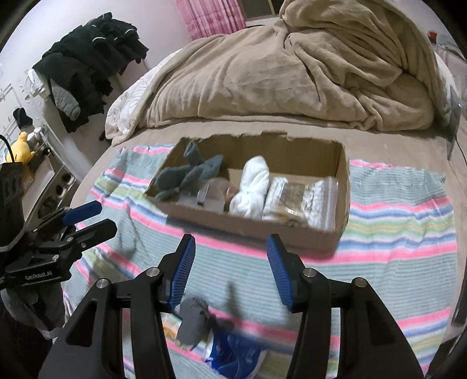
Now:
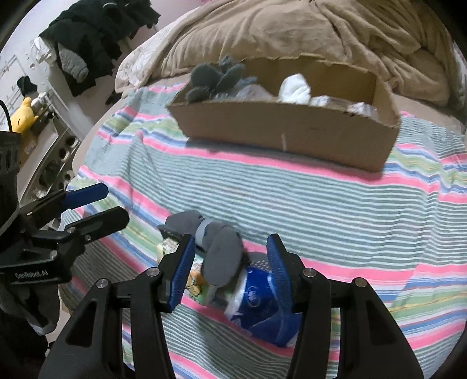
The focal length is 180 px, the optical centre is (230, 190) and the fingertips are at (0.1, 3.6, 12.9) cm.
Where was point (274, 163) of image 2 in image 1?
[235, 248]
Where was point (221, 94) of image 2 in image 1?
[185, 192]
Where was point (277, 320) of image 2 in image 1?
[235, 365]
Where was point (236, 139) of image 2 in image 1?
[204, 224]
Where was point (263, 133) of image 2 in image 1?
[223, 227]
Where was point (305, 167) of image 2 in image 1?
[260, 252]
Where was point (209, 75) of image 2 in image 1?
[172, 178]
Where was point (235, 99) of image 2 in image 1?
[194, 206]
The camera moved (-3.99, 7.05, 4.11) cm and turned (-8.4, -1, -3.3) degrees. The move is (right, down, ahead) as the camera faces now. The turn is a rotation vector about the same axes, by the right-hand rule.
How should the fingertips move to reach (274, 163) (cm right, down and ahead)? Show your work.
In image 1: (235, 248)
Lens distortion: too large to triangulate
Depth by eye ≈ 18.7 cm
Right of the camera ≈ 4.7 cm
Down from the camera ≈ -3.0 cm
Offset = (right, down, depth) − fingertips = (4.7, -3.0, 18.7) − (0.1, 3.6, 12.9) = (4.6, -6.6, 5.8) cm
Between the fingers? no
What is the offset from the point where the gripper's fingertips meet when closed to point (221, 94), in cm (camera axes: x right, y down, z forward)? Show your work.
In image 1: (185, 192)
Lens distortion: too large to triangulate
Depth by eye ≈ 17.0 cm
Right of the camera ≈ -1.0 cm
Down from the camera ≈ -10.2 cm
Offset = (right, down, depth) − fingertips = (-1.0, -10.2, 17.0) − (0.1, 3.6, 12.9) = (-1.1, -13.8, 4.1) cm
Between the fingers? no
